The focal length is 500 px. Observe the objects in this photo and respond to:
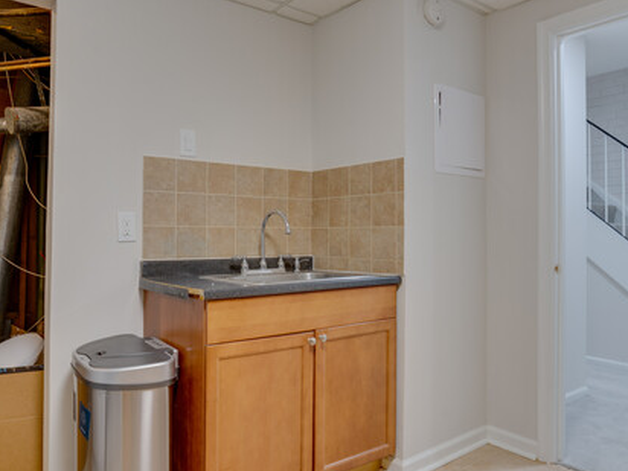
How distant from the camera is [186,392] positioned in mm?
1843

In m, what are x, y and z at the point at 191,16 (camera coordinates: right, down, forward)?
(-0.60, -1.06, 2.41)

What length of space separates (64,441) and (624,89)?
5.56 m

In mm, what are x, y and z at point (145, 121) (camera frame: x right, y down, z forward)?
(-769, -519, 2253)

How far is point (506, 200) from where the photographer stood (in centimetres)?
271

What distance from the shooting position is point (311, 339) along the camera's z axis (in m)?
2.02

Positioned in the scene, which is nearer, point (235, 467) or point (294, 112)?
point (235, 467)

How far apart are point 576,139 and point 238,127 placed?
2.33 metres

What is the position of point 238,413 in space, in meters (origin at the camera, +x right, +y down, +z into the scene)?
(-0.28, 0.66, 1.81)

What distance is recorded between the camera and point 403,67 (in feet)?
7.76

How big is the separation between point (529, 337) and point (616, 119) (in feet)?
11.7

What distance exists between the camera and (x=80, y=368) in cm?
174

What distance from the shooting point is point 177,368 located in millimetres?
1824

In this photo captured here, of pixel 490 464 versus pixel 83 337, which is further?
pixel 490 464

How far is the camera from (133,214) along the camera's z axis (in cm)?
221

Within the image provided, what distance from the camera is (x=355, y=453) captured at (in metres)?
2.17

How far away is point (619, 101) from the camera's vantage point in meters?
5.07

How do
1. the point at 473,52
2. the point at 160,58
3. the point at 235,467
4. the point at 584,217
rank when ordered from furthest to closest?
the point at 584,217
the point at 473,52
the point at 160,58
the point at 235,467

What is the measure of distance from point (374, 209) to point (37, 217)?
6.87ft

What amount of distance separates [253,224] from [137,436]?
125 cm

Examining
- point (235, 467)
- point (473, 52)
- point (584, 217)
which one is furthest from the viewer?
point (584, 217)

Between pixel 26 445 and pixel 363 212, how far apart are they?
1847 mm

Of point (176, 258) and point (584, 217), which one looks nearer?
point (176, 258)
